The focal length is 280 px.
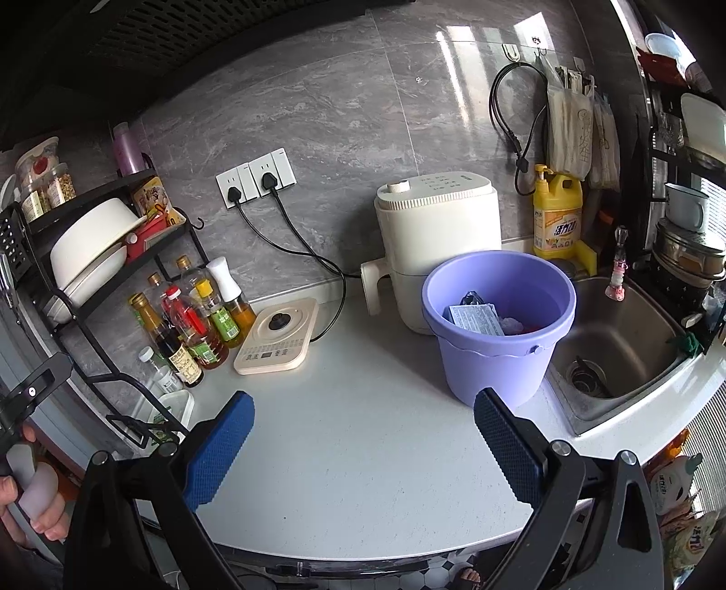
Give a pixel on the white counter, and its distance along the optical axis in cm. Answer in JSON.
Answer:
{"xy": [363, 445], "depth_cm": 36.5}

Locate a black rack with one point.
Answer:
(130,281)

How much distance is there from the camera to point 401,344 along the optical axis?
513 mm

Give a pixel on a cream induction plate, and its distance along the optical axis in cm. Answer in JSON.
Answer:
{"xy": [277, 338], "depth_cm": 58.6}

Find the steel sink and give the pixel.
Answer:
[622,344]

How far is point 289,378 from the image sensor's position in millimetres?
514

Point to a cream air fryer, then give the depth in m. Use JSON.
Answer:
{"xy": [435, 240], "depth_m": 0.389}

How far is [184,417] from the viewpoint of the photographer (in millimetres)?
460

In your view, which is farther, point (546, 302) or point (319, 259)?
point (319, 259)

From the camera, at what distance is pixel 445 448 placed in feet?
1.075

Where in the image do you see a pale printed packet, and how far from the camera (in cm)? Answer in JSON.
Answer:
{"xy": [474, 317], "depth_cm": 35.9}

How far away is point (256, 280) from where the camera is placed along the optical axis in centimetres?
68.2

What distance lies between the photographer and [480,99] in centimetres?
43.5

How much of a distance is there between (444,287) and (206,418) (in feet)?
1.684

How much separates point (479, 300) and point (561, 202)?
0.373 metres

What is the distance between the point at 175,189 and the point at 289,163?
304mm

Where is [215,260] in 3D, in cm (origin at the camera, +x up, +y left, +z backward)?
(12.0, 35.0, -58.9)

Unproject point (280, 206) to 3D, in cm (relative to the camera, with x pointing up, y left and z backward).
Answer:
(23.2, 18.4, -57.1)

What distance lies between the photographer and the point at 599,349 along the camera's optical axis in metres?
0.509

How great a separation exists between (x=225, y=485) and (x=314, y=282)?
0.506m

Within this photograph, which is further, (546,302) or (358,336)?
(358,336)

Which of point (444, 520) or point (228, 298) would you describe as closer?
point (444, 520)

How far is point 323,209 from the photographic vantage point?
1.929 ft
